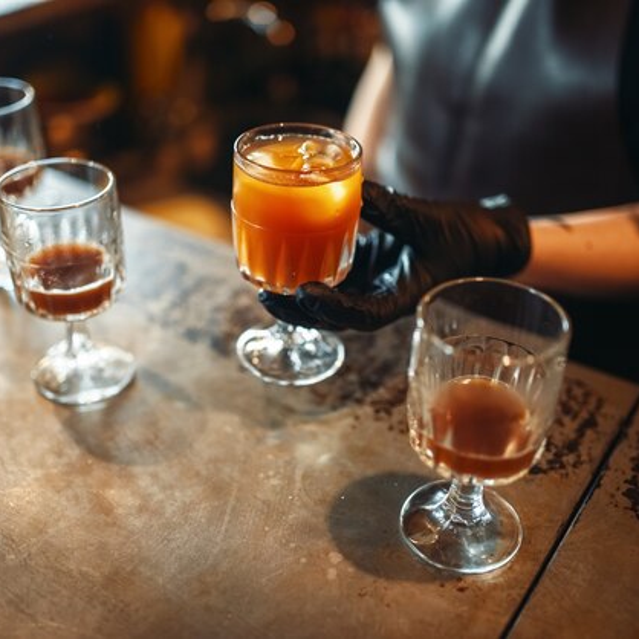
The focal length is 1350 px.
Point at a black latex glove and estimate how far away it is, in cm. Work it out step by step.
Position in the image: (408, 257)
Edge pixels: (274, 315), (522, 214)
Span in pixels = √((522 − 274)² + (315 − 214)²) = 268 px
Actual span ≈ 16.1 cm
Depth = focal length × actual span ÷ span in pixels = 1350 × 16.1 ÷ 268 = 81.1 cm
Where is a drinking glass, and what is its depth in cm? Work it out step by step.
Position in the image: (477, 413)
Edge pixels: (456, 572), (502, 282)
Span in pixels = √((502 − 456)² + (572 − 282)²) = 294 px
Actual span ≈ 15.0 cm
Depth = focal length × actual span ÷ span in pixels = 1350 × 15.0 ÷ 294 = 68.9 cm
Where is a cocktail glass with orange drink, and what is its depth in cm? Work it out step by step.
Position in the image: (294, 237)
Edge pixels: (288, 384), (300, 124)
Span in pixels = √((300 − 288)² + (384 − 124)²) = 260 px
Actual span ≈ 14.8 cm
Depth = focal length × actual span ÷ span in pixels = 1350 × 14.8 ÷ 260 = 76.8 cm
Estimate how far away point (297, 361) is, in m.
0.81
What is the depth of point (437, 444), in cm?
66.0
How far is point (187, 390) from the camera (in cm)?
79.1
